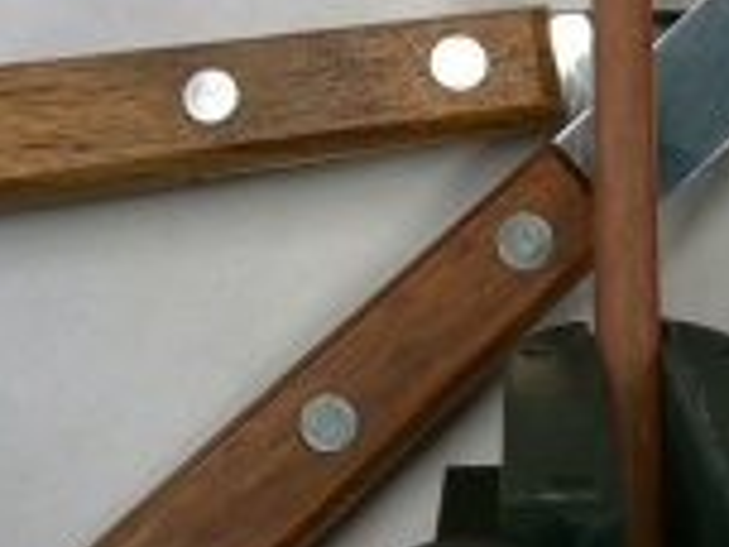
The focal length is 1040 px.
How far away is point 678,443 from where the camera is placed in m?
0.08

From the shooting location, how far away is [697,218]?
0.391 ft

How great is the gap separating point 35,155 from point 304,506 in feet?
0.16

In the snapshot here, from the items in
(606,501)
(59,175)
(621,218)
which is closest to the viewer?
(606,501)

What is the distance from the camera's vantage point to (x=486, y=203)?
109mm

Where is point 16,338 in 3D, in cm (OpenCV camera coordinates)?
(-3.9, 0.8, 12.7)

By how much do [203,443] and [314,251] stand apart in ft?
0.08

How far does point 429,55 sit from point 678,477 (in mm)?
56

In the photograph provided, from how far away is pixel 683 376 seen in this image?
0.266ft

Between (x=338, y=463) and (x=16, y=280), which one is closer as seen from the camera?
(x=338, y=463)

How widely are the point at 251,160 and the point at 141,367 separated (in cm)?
2.7

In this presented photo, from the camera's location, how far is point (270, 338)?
123 mm

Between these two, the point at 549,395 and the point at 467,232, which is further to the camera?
the point at 467,232

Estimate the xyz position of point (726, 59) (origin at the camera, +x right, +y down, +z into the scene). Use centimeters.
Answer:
(3.9, -2.3, 10.8)

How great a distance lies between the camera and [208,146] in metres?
0.12

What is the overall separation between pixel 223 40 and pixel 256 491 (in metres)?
0.06

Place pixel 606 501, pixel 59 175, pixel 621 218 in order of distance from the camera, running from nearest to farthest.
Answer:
pixel 606 501, pixel 621 218, pixel 59 175

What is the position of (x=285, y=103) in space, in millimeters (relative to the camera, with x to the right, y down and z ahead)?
(-8, -18, 116)

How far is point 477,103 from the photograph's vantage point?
11.3 cm

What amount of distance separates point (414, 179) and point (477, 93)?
0.02 meters

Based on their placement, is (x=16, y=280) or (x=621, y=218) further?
(x=16, y=280)

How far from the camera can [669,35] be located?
110mm

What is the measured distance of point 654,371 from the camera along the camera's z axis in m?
0.08
